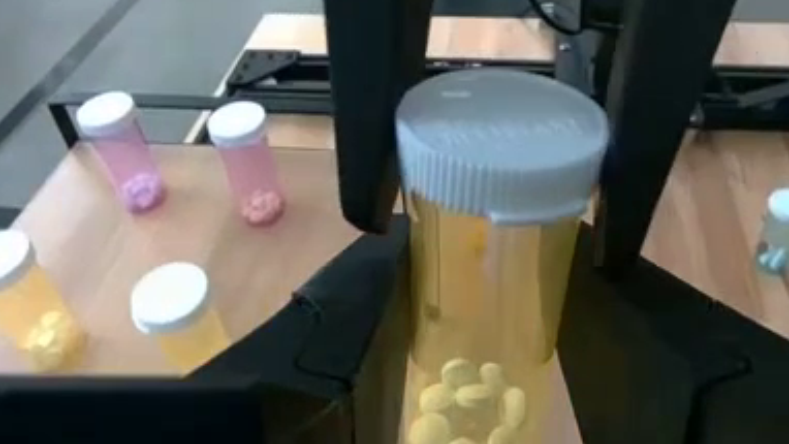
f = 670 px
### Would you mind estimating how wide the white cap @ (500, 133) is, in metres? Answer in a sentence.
My estimate is 0.026 m.

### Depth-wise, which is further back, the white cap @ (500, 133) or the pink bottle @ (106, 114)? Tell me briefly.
the pink bottle

